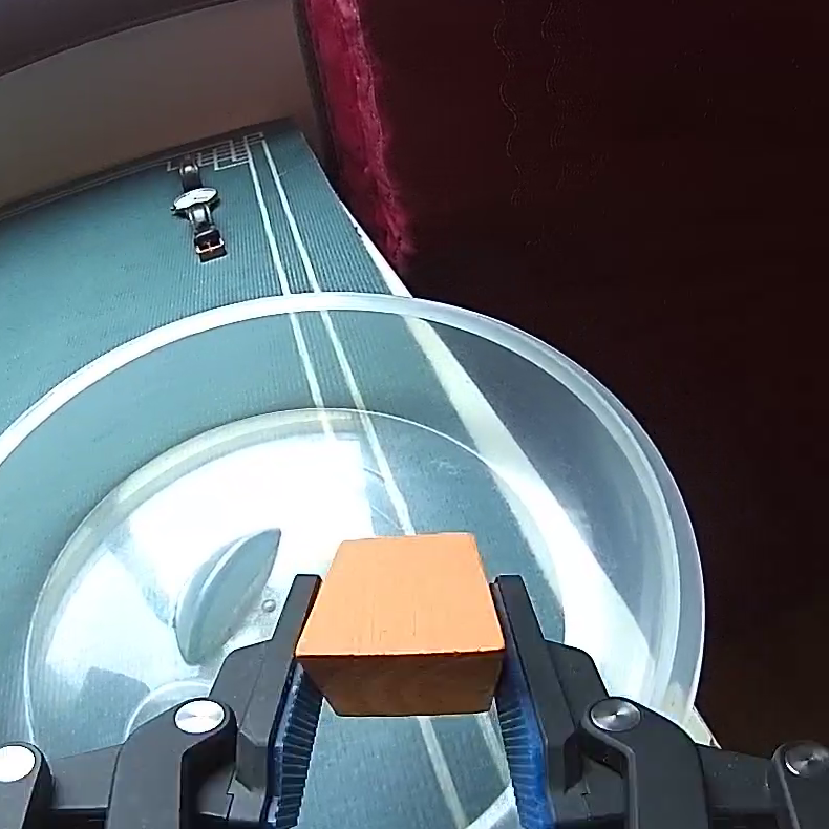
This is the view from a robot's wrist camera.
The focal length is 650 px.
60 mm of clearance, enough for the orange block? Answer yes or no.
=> Yes.
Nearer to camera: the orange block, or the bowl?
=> orange block
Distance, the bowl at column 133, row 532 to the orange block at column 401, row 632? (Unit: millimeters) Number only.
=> 148
